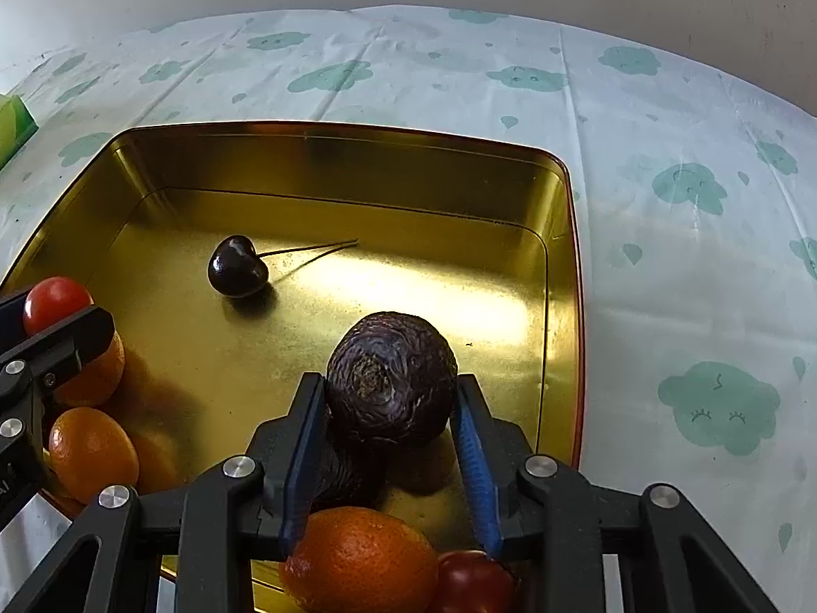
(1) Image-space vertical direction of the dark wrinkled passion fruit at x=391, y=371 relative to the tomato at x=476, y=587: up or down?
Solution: Up
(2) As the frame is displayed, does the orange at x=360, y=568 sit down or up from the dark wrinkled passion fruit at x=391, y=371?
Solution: Down
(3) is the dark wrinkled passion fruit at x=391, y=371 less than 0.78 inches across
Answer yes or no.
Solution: No
